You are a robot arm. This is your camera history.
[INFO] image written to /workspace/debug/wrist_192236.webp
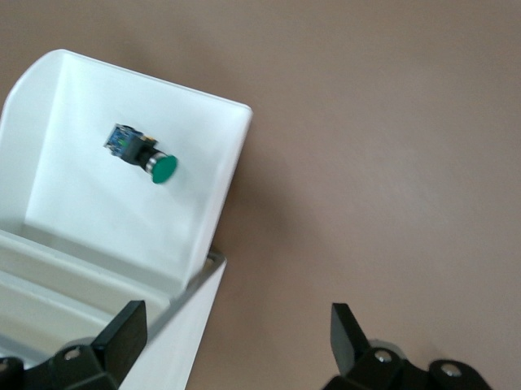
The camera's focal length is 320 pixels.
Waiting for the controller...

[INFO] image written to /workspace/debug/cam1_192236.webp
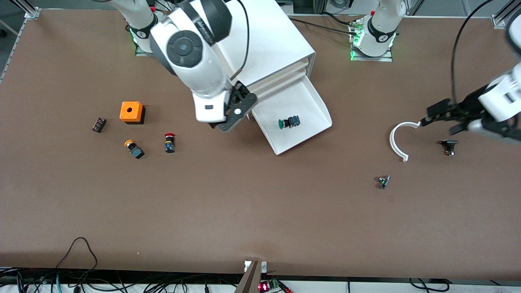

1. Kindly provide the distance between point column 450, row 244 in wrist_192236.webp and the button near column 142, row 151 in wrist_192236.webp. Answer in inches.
About 15.7 inches.
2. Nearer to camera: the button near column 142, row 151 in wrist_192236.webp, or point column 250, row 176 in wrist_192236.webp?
The button near column 142, row 151 in wrist_192236.webp is closest.
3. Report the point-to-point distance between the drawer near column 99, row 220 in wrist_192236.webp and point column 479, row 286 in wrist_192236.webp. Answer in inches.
About 19.6 inches apart.
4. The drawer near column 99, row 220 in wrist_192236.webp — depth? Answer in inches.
The drawer near column 99, row 220 in wrist_192236.webp sits about 15.8 inches away.
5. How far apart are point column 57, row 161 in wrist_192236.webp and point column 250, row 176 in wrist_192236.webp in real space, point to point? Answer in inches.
Close to 9.9 inches.
